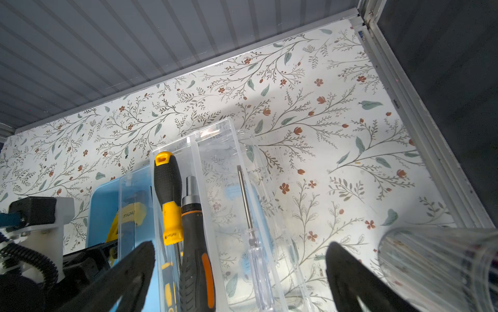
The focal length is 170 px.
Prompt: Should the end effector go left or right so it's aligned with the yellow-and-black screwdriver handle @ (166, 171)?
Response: Left

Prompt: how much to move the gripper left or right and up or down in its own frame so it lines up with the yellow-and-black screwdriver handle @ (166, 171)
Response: Left by 88 millimetres and down by 30 millimetres

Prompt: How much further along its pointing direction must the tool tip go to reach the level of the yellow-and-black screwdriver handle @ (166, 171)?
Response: About 123 millimetres

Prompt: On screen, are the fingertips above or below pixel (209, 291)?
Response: Above

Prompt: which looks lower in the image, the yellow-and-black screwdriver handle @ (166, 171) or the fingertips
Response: The fingertips

